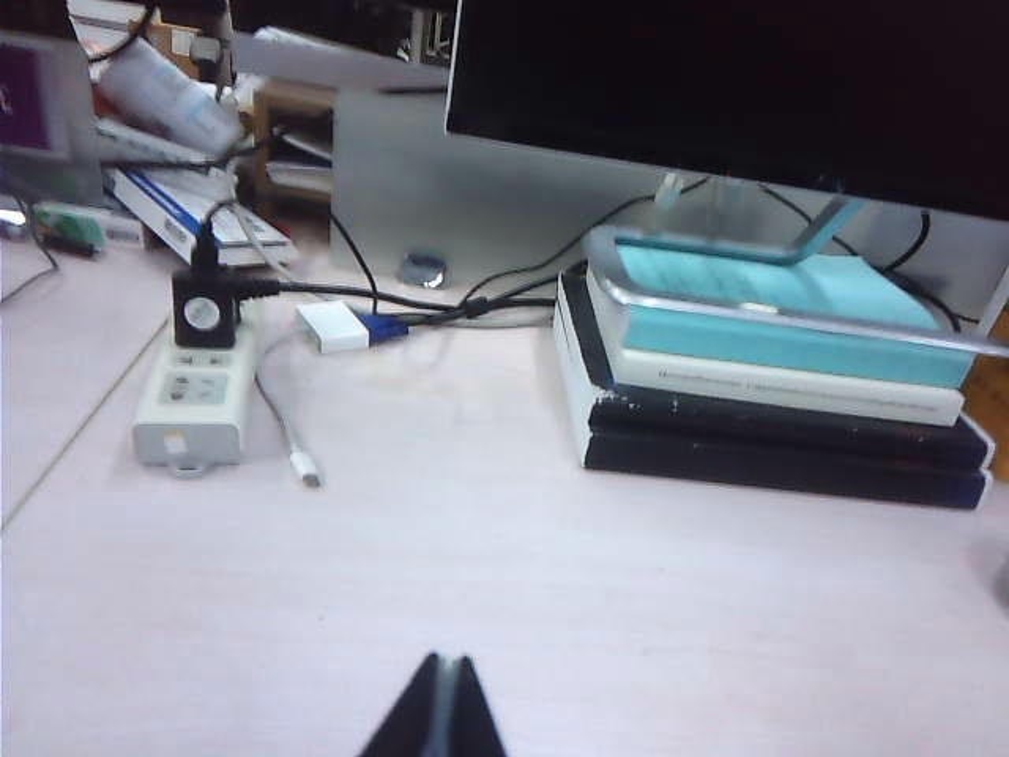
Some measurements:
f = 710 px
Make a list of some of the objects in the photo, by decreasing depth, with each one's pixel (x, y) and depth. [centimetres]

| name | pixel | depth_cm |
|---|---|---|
| white book | [319, 178] | 72.5 |
| white book | [172, 213] | 62.8 |
| teal book | [822, 284] | 58.2 |
| white book | [793, 388] | 50.0 |
| black hardcover book | [629, 429] | 48.0 |
| black computer monitor | [901, 101] | 47.7 |
| black power adapter | [208, 295] | 45.7 |
| white power strip | [191, 415] | 40.7 |

